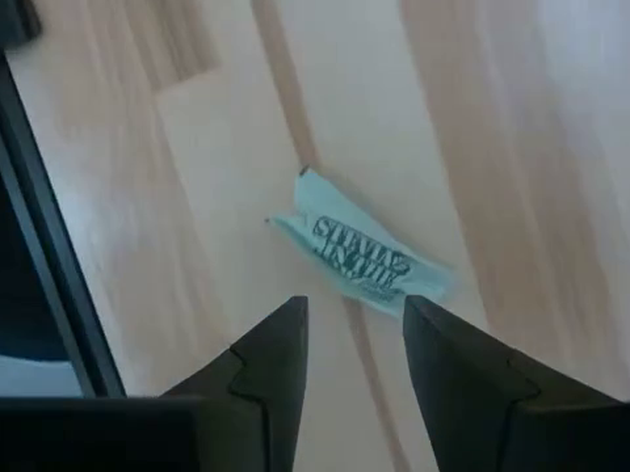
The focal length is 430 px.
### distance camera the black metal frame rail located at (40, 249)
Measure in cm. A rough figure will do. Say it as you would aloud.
seventeen centimetres

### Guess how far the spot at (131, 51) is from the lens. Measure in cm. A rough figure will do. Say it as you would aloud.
fifteen centimetres

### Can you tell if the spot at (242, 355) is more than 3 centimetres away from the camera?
yes

